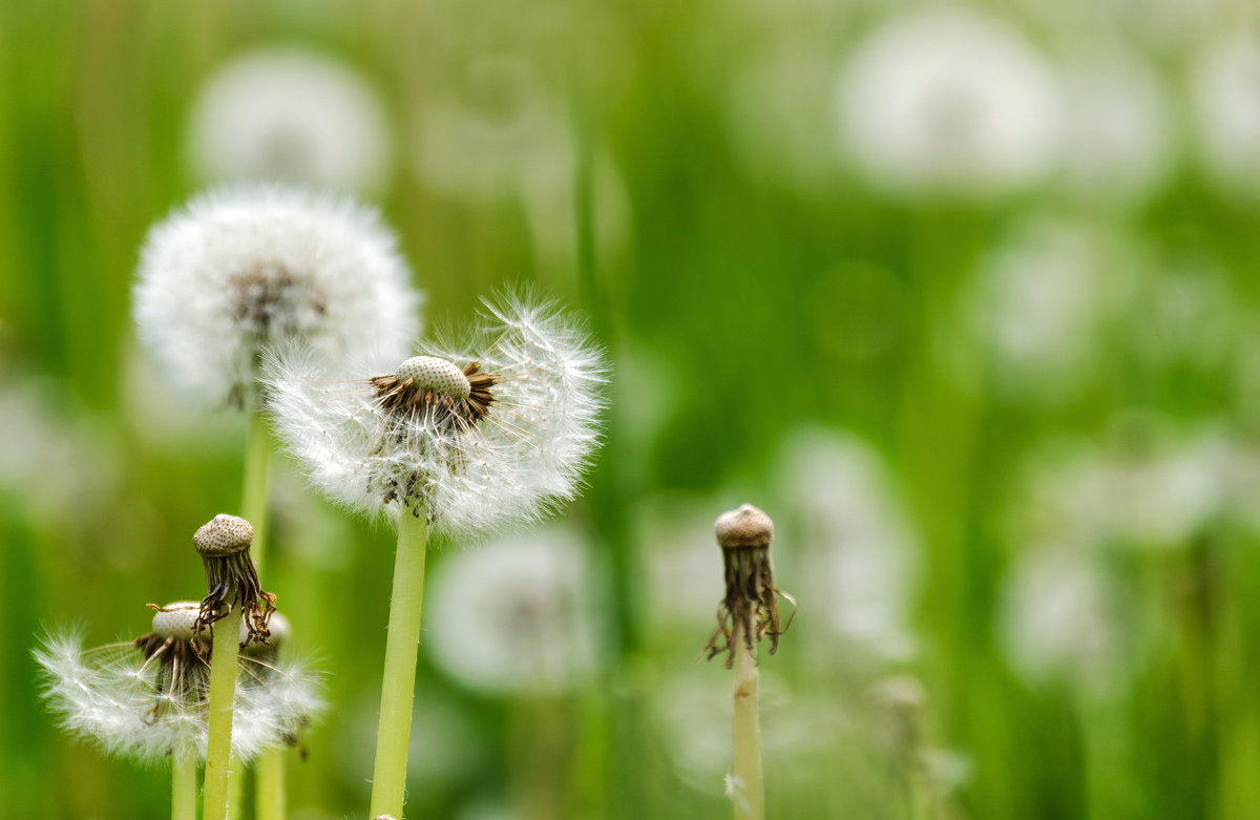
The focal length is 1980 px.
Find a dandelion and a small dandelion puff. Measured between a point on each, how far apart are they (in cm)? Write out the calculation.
Dandelion: at (266, 286), depth ≈ 32.1 cm
Small dandelion puff: at (449, 422), depth ≈ 25.3 cm
Offset across the image ≈ 4.2 cm
Depth offset = 32.1 − 25.3 = 6.8 cm
Straight-line distance = √(offset across the image² + depth offset²) = √(4.2² + 6.8²) = 8.0 cm
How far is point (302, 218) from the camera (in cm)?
32.4
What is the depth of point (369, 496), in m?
0.259
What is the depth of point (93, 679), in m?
0.268
